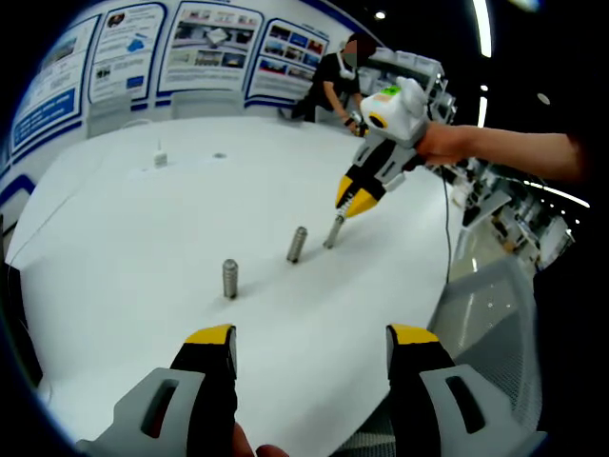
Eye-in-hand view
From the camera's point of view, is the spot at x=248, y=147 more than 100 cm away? No
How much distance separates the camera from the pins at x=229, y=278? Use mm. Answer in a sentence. Along the camera's viewing axis, the pins at x=229, y=278 is 185 mm out.
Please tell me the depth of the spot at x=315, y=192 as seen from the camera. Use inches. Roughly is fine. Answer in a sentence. The range from the camera to the spot at x=315, y=192 is 18 in.
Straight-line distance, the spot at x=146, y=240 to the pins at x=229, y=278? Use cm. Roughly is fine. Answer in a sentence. The estimated distance from the pins at x=229, y=278 to the spot at x=146, y=240 is 17 cm.
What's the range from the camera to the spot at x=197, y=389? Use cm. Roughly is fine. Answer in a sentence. The depth of the spot at x=197, y=389 is 4 cm.
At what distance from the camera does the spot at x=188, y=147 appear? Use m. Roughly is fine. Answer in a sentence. Measured from the camera, the spot at x=188, y=147 is 0.49 m away.
